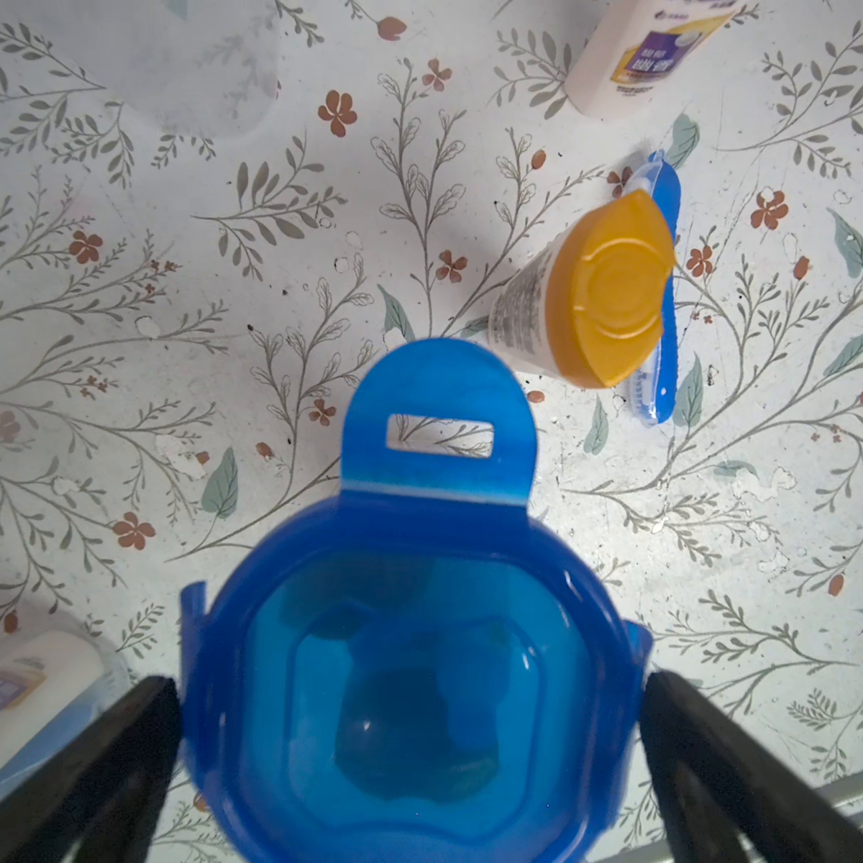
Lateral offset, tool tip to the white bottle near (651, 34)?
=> 8 centimeters to the right
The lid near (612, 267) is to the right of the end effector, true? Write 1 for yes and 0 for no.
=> 1
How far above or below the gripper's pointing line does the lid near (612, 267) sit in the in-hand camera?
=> 7 centimeters up
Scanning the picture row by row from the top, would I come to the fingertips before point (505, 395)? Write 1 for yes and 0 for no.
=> 0
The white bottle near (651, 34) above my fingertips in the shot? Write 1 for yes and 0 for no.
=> 1
